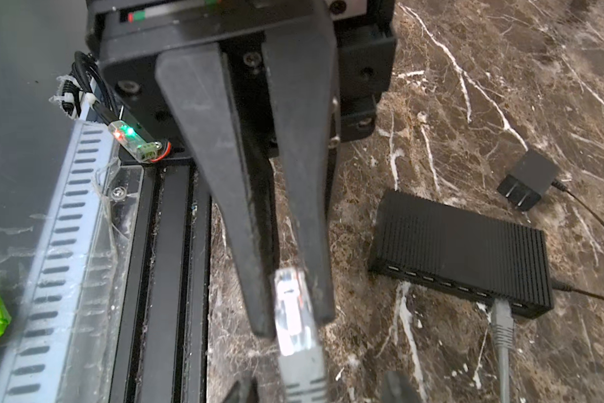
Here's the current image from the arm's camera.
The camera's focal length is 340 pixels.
As viewed by the camera, the black network switch sits, relative to the gripper fingers, on the right.
the plug is the destination; in depth from the camera, the black network switch goes closer
If the plug were picked up and set down at the black network switch, it would have traveled across the image to the right.
